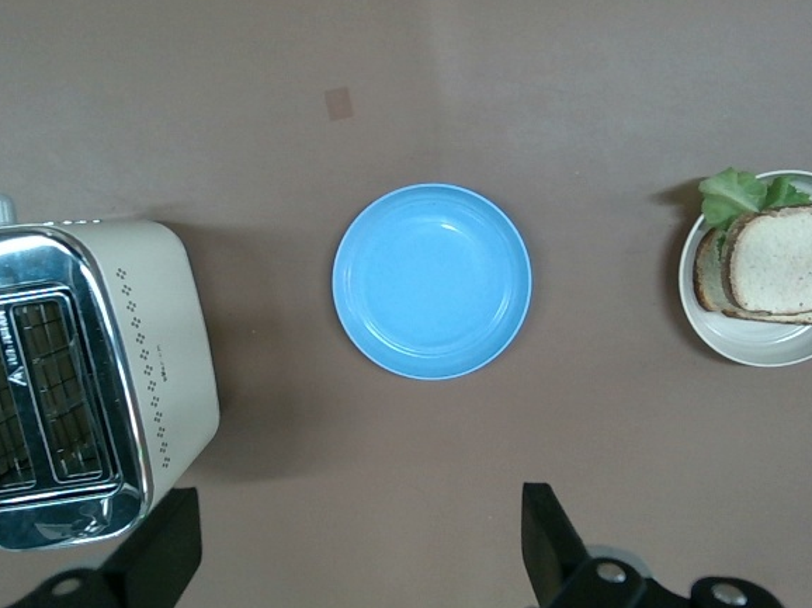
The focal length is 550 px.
Does the hand have to go higher or lower in its camera image to point at the blue plate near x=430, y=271? Answer in a sentence.
=> To point straight at the blue plate, the robot's hand shifts in its camera picture up.
What's the left-right separation from the fingertips to the toaster? Answer in a sentence.
=> Relative to the jaws, the side-to-side position of the toaster is 9 inches left.
What is the forward (approach-axis) distance from the jaw tips to the blue plate? Answer in a sentence.
=> In the gripper's forward direction, the gap from the tips to the blue plate measures 16 inches.
